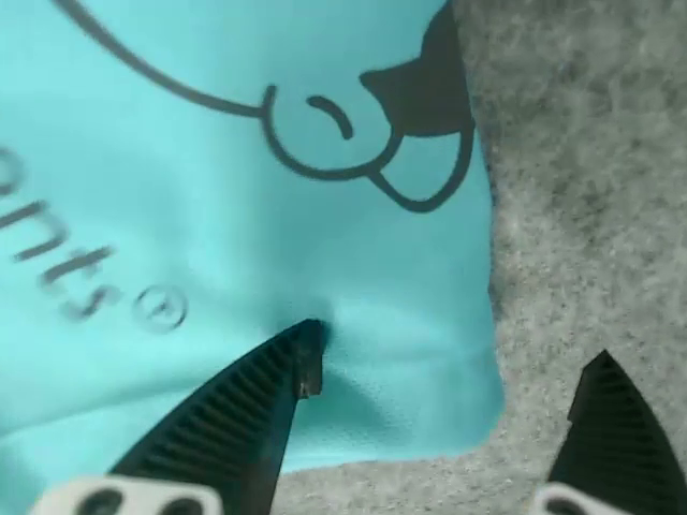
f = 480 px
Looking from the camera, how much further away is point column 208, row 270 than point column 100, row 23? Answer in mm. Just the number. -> 27
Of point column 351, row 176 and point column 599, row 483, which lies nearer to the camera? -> point column 599, row 483
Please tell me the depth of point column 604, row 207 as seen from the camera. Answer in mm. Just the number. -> 126
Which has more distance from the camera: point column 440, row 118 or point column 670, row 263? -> point column 670, row 263
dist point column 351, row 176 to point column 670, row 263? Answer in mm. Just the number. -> 93
